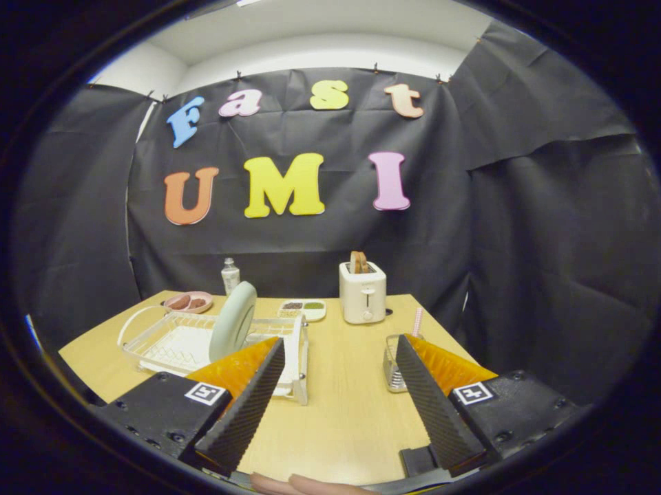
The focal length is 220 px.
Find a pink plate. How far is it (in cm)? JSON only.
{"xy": [195, 294], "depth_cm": 79.0}
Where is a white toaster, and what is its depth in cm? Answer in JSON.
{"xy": [361, 286], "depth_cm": 61.8}
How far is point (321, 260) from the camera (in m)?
0.962
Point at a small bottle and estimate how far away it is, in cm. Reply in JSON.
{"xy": [229, 272], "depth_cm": 66.0}
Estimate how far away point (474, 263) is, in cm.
96.3
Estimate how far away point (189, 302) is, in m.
0.724
